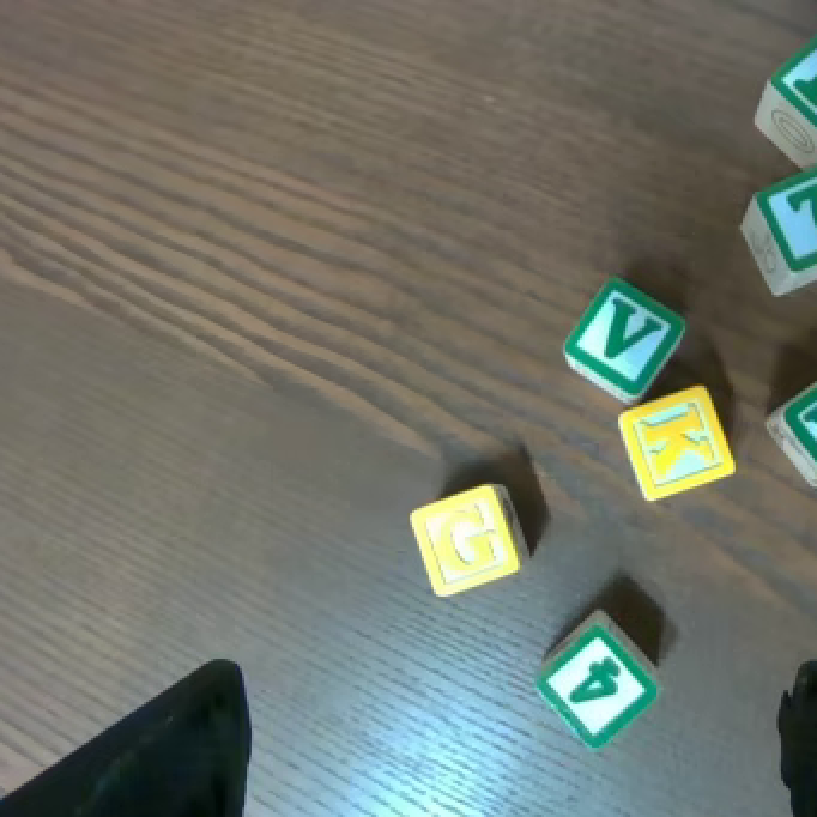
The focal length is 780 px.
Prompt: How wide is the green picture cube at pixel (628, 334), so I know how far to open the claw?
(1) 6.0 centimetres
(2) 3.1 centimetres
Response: (2) 3.1 centimetres

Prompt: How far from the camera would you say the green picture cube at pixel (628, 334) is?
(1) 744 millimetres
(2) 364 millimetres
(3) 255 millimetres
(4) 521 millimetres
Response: (3) 255 millimetres

